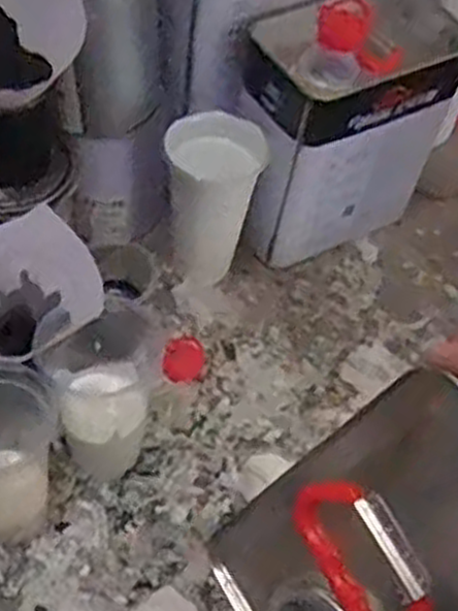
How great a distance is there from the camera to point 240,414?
691mm

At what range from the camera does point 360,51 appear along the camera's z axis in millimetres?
699

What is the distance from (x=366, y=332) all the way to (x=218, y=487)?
218 millimetres

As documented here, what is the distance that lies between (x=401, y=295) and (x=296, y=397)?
162mm

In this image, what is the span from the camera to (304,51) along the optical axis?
69.4 centimetres

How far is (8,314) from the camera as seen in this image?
25.19 inches

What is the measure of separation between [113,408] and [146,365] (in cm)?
11.3

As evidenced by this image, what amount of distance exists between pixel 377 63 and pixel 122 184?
0.228m

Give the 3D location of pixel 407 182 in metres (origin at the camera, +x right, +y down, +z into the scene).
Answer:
(0.172, -0.116, 0.861)

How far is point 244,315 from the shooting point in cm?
76.2

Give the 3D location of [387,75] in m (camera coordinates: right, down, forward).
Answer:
(0.121, -0.176, 0.703)

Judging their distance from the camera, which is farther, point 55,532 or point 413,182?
point 413,182

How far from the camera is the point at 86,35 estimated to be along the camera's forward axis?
24.18 inches

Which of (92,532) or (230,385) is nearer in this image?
(92,532)

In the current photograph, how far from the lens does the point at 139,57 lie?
2.197 ft

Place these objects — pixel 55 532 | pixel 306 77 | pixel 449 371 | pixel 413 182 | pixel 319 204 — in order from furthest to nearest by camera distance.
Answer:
1. pixel 413 182
2. pixel 319 204
3. pixel 306 77
4. pixel 55 532
5. pixel 449 371

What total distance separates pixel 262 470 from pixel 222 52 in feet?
1.141

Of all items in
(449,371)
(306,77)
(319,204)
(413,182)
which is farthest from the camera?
(413,182)

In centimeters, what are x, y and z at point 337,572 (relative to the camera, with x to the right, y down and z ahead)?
(4.8, 11.5, 35.1)

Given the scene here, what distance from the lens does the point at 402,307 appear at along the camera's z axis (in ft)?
2.610

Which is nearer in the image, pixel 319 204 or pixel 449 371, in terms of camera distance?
pixel 449 371

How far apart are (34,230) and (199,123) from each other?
175 millimetres

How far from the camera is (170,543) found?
1.965 feet
